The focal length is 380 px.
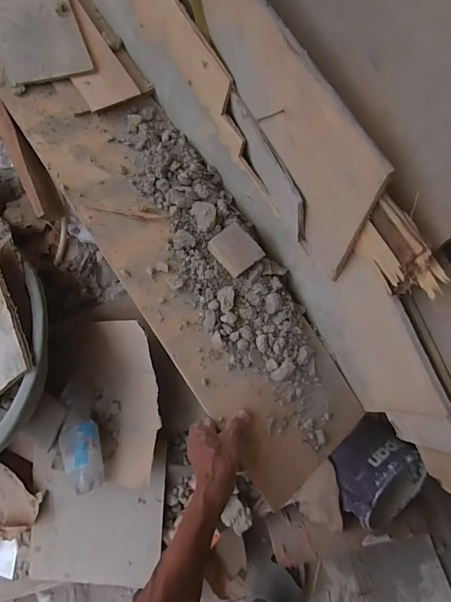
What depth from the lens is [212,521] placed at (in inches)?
17.34

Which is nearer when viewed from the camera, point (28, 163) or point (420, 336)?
point (420, 336)

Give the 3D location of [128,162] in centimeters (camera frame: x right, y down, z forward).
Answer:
(-17.1, -24.2, 66.6)

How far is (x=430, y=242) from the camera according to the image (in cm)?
35.8

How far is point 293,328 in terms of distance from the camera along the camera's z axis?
64.5 cm

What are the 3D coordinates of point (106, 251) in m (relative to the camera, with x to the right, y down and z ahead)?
(-0.186, -0.078, 0.595)

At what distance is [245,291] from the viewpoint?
0.64 metres

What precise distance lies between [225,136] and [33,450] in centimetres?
67.1

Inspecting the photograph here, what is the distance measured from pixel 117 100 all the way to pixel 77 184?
0.622 feet

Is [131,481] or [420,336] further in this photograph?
[131,481]

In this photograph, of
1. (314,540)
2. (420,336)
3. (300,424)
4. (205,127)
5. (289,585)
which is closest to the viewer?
(420,336)

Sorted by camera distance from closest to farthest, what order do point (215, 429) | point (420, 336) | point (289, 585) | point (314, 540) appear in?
point (420, 336), point (215, 429), point (314, 540), point (289, 585)

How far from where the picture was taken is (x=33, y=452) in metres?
0.73

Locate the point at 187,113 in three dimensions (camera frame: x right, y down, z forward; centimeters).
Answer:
(-6.9, -33.7, 68.1)

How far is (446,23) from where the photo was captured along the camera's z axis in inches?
10.67

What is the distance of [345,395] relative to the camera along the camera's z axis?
0.67 m

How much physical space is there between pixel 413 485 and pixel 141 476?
1.843 feet

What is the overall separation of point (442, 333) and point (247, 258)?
1.002ft

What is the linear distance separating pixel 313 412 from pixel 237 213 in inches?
14.21

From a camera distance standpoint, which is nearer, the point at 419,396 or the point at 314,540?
the point at 419,396

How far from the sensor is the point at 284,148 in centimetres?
47.3

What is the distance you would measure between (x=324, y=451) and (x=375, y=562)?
0.62 metres

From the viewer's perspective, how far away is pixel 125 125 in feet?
2.26
